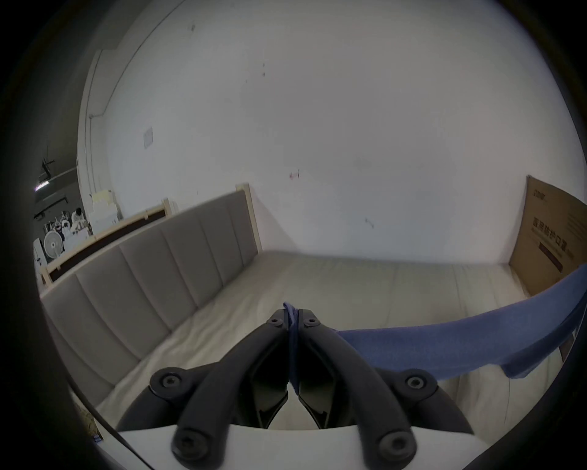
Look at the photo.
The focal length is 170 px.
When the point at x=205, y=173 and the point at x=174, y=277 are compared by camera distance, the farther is the point at x=205, y=173.
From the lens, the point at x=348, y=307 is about 20.1 in away.
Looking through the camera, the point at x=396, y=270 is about 25.0 in away.
